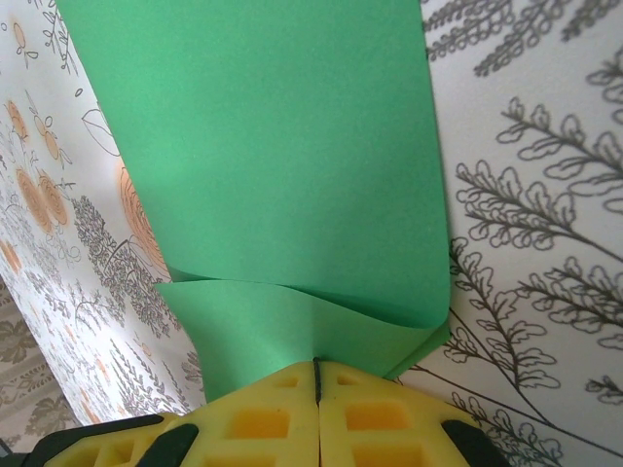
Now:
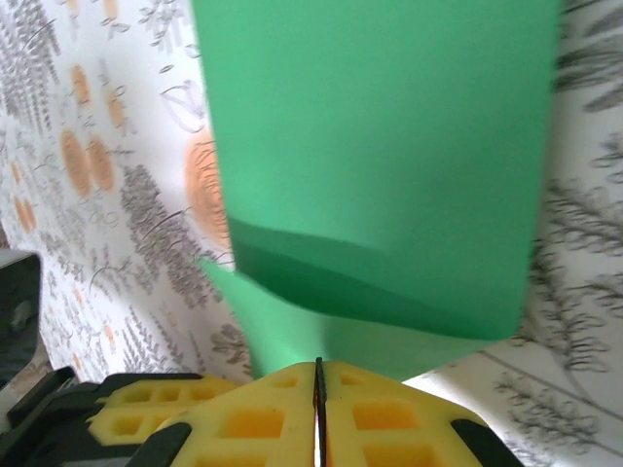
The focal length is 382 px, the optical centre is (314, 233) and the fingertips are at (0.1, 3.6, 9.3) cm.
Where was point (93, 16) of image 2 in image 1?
[9, 45]
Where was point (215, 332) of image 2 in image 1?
[184, 360]
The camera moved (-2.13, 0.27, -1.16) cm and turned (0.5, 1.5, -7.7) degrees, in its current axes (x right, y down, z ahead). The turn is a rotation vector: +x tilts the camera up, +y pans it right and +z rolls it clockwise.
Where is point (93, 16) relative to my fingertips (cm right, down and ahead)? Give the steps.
Same point in image 1: (9, 45)
Lens distortion: small
Without the rotation = (9, 45) rotated by (-0.5, -1.5, 7.7) degrees = (22, 5)
Disparity in x = 22 - 93 = -71 px
Pixels from centre = 22 - 314 = -292 px
Depth = (focal length × move right - pixels from centre × move ahead) / disparity = (382 × (-2.13) - (-292) × (-1.16)) / (-71) = (-813.66 - 338.72) / (-71) = -1152.38 / (-71) = 16.2 cm
Right of the camera ≈ -9.5 cm
Down from the camera ≈ -9.4 cm
From the fingertips = (right, down, depth) - fingertips = (-9.5, -9.4, 16.2) - (0.1, 3.6, 9.3) = (-9.6, -13.0, 6.9) cm
If I closed now, would that point be between the fingertips? no
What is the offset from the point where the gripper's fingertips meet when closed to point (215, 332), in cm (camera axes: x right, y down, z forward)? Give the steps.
Same point in image 1: (184, 360)
Lens distortion: small
Without the rotation = (184, 360) rotated by (-0.5, -1.5, 7.7) degrees = (156, 345)
Disparity in x = 156 - 215 = -59 px
Pixels from centre = 156 - 314 = -158 px
Depth = (focal length × move right - pixels from centre × move ahead) / disparity = (382 × (-2.13) - (-158) × (-1.16)) / (-59) = (-813.66 - 183.28) / (-59) = -996.94 / (-59) = 16.9 cm
Right of the camera = (x - centre x) × depth / focal length = (215 - 314) × 16.9 / 382 = -4.4 cm
Down from the camera = (y - centre y) × depth / focal length = (332 - 233) × 16.9 / 382 = 4.4 cm
From the fingertips = (right, down, depth) - fingertips = (-4.4, 4.4, 16.9) - (0.1, 3.6, 9.3) = (-4.5, 0.8, 7.6) cm
If I closed now, would that point be between the fingertips? no
